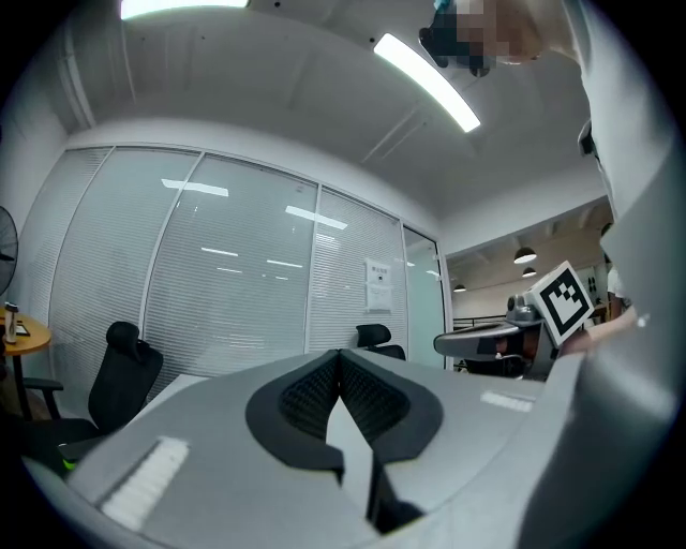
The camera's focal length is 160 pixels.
* **farther item, point (368, 196) vs point (485, 261):** Point (485, 261)
* **farther item, point (280, 204) vs point (336, 236):** Point (336, 236)
* **farther item, point (422, 166) vs point (468, 299):** Point (468, 299)
* **measured depth of point (352, 307):** 4.3 ft
